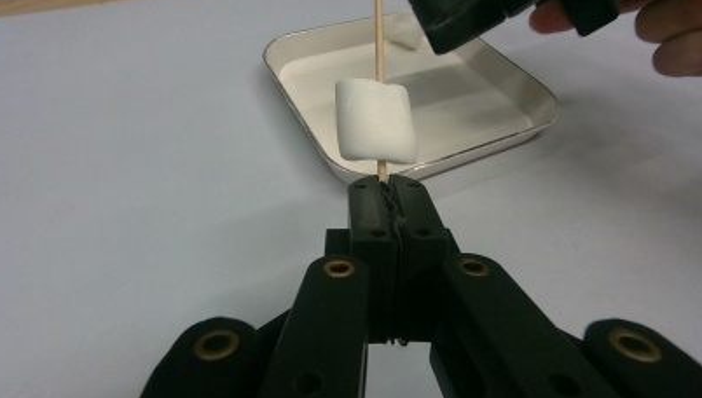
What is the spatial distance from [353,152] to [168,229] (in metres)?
0.105

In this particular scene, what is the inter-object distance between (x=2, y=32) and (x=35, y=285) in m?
0.247

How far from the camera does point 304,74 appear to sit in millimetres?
261

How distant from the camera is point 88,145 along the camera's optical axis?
21.2 centimetres

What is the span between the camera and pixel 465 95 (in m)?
0.255

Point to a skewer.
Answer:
(379, 39)

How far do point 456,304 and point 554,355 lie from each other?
0.017 metres

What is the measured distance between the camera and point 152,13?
0.314m

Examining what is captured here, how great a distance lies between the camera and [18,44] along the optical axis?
27.5 centimetres

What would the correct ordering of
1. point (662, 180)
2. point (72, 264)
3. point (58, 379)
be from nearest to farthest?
point (58, 379), point (72, 264), point (662, 180)

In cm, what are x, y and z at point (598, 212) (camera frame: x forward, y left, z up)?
(19.8, -12.9, -0.7)

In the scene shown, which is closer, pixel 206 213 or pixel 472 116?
pixel 206 213

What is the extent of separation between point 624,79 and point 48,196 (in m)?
0.378

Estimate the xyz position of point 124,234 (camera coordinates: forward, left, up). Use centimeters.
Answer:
(17.5, 10.6, -1.7)

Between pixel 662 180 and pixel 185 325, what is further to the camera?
pixel 662 180

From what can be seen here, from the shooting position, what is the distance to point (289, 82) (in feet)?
0.834

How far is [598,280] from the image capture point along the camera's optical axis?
6.78 inches

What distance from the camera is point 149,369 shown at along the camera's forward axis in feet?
0.458

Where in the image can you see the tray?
(318, 131)
